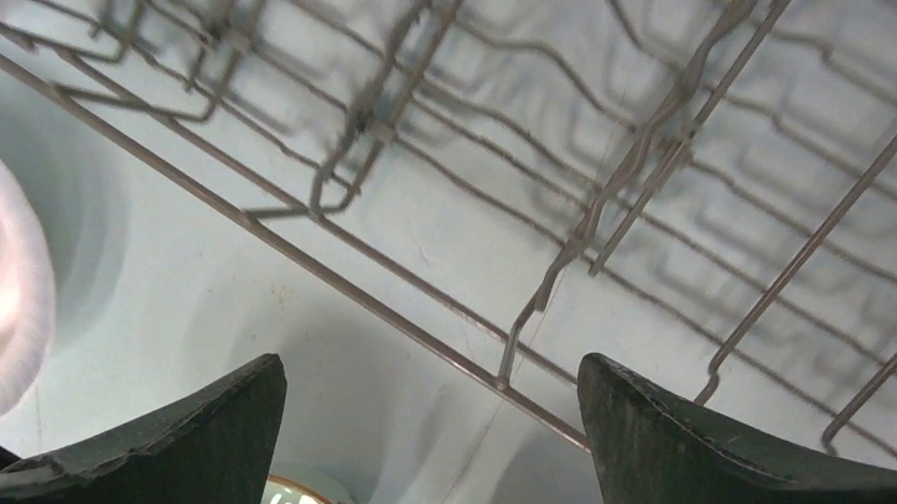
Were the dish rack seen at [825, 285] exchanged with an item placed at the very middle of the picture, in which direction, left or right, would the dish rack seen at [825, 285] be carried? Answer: left
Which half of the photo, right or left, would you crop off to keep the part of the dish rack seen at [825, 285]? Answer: left
